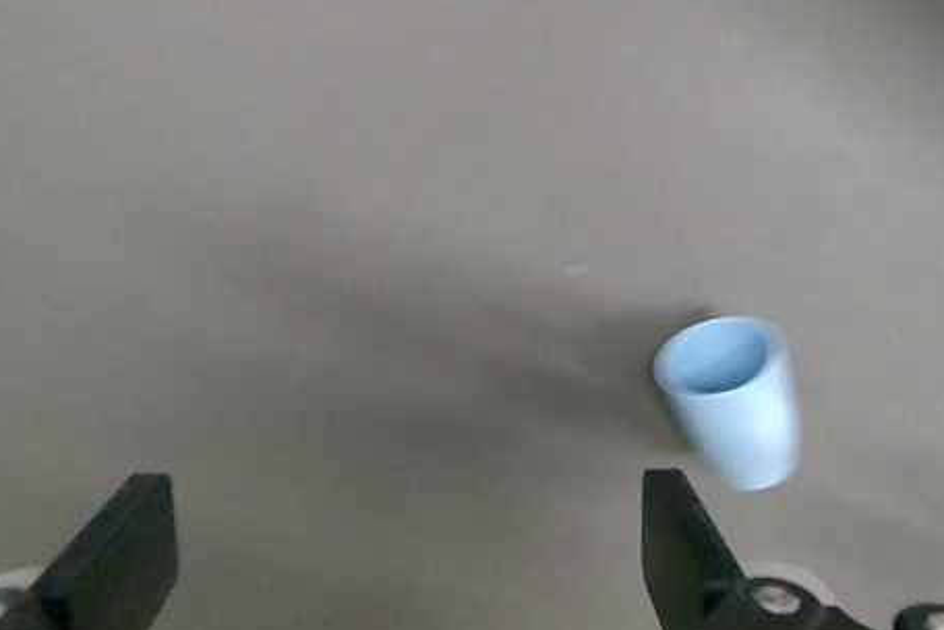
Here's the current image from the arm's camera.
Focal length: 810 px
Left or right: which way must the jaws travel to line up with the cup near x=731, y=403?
right
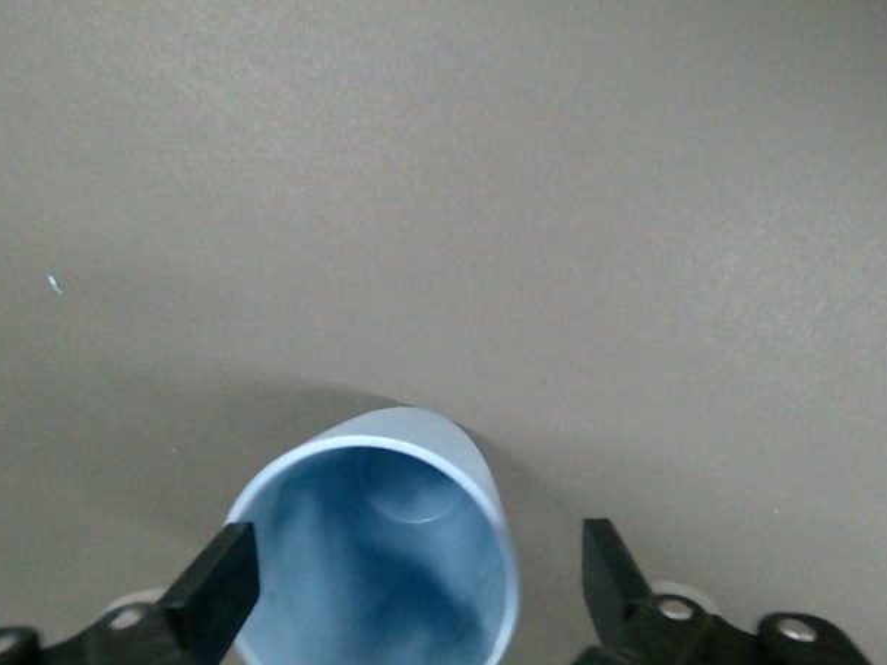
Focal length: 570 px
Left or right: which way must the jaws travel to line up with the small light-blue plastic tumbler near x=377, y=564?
left
